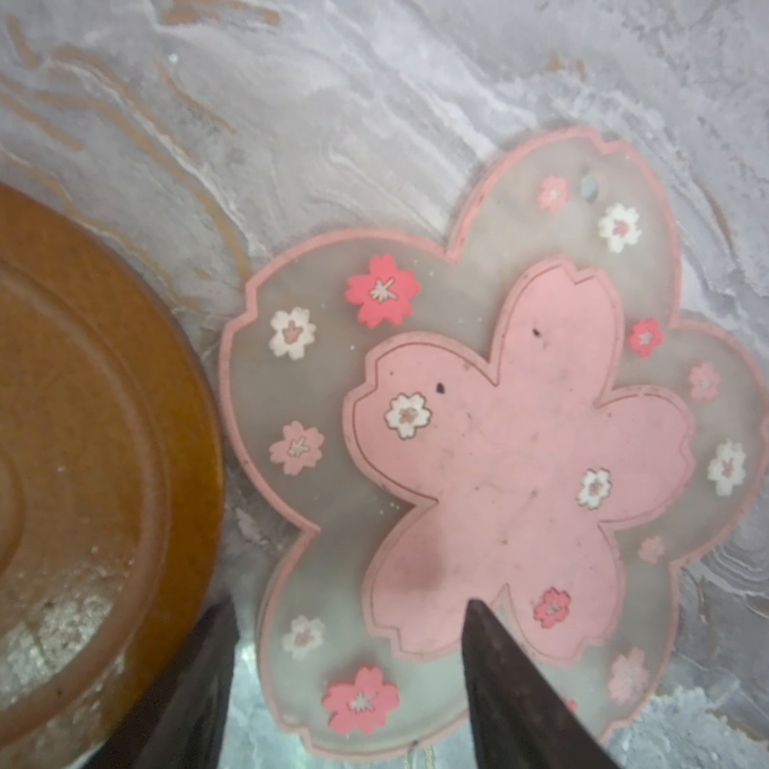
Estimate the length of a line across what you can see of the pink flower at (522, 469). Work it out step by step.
True size: about 9.3 cm
Edges: (504, 303), (544, 660)
Size in pixels = sqrt((544 - 504)^2 + (660 - 303)^2) = 359 px
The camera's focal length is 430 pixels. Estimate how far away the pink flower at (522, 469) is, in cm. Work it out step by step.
Distance from the camera = focal length * true size / size in pixels = 430 * 9.3 / 359 = 11.1 cm
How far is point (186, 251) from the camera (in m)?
0.087
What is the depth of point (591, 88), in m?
0.104
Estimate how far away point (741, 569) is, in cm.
13.4
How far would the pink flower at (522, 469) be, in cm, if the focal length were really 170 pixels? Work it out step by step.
Distance from the camera = focal length * true size / size in pixels = 170 * 9.3 / 359 = 4.4 cm
